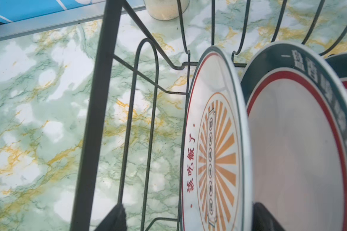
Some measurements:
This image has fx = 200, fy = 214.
- Tell me if the tool tip is pointed at the sunburst plate at (217, 149) with no more than 5 centimetres of miss.
- yes
